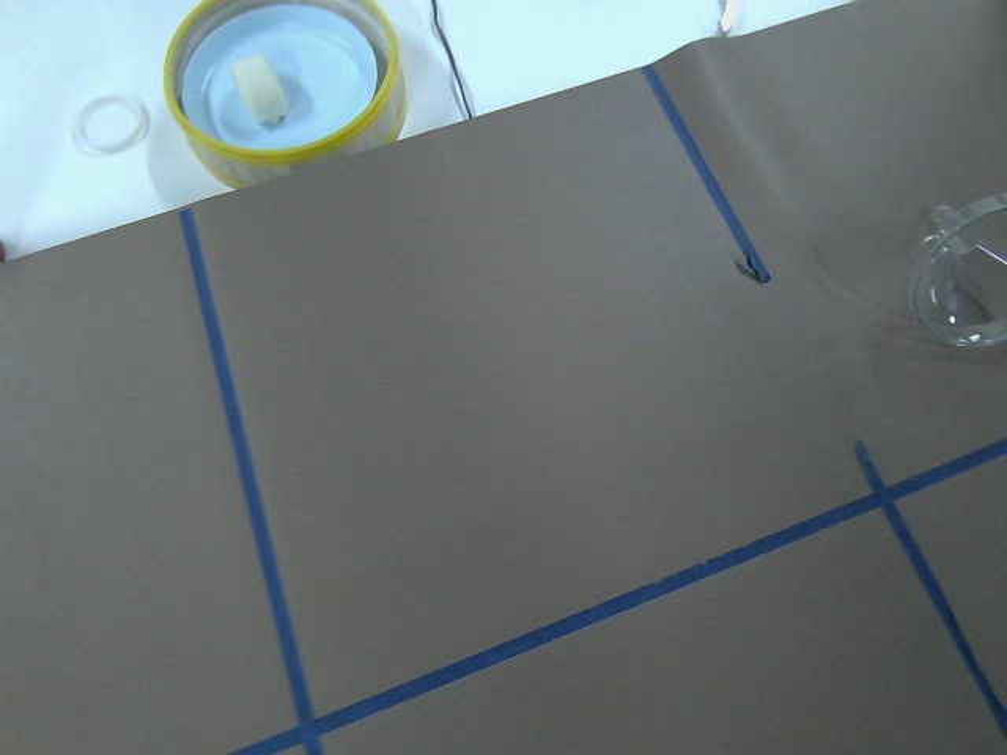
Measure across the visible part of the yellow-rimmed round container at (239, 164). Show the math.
Real size ≈ 18.4 cm
Edge pixels: (165, 93), (405, 93)
Apparent size = 405 − 165 = 240 px
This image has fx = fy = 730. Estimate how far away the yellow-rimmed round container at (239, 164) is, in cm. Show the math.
Depth = focal length × real size / apparent size = 730 × 18.4 / 240 = 56.0 cm
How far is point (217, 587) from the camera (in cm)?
46.7
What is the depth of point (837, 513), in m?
0.487
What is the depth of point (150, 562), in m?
0.472
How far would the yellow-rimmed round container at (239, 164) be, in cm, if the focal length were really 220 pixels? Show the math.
Depth = focal length × real size / apparent size = 220 × 18.4 / 240 = 16.9 cm
